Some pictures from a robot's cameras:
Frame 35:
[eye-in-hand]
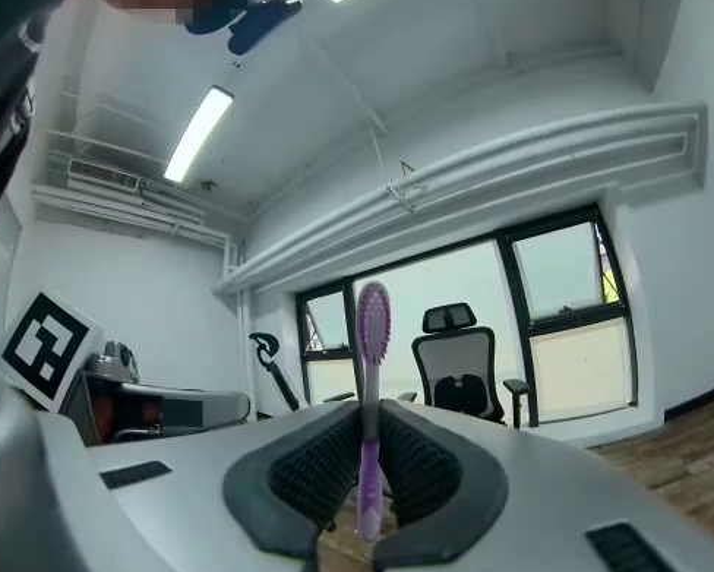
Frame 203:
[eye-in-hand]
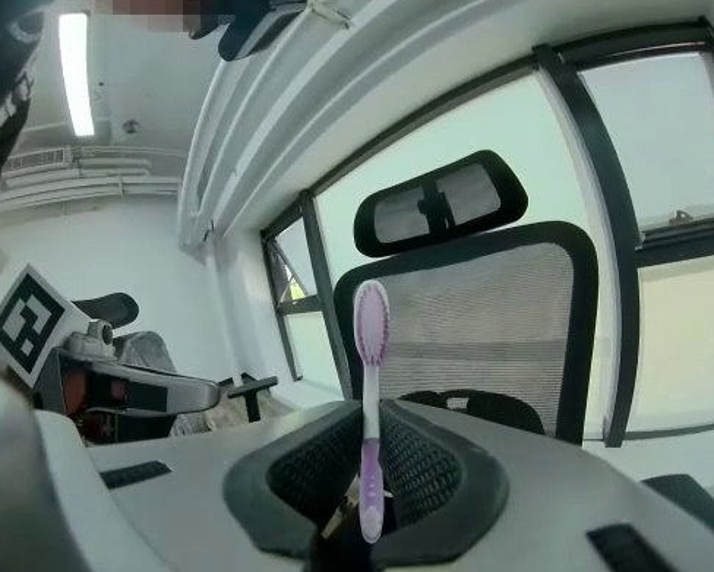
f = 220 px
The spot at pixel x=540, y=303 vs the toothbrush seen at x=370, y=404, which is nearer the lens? toothbrush seen at x=370, y=404
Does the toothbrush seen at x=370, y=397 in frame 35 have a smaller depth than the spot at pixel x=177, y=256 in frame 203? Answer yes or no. Yes.
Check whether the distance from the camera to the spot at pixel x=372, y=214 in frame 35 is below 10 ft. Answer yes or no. Yes.
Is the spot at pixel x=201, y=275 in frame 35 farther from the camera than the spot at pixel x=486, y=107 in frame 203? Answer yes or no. Yes.
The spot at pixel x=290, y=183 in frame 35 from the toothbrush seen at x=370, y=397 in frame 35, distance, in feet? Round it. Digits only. 11
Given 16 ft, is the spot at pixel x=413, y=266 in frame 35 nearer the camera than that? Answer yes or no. Yes.
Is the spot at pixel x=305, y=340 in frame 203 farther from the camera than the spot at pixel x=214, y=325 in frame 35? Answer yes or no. No.
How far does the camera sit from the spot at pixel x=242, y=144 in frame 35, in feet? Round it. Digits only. 7
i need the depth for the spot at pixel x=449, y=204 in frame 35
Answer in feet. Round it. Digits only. 6
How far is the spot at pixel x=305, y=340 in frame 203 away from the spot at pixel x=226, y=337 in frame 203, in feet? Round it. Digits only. 4
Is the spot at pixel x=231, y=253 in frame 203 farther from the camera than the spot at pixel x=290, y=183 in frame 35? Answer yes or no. No.
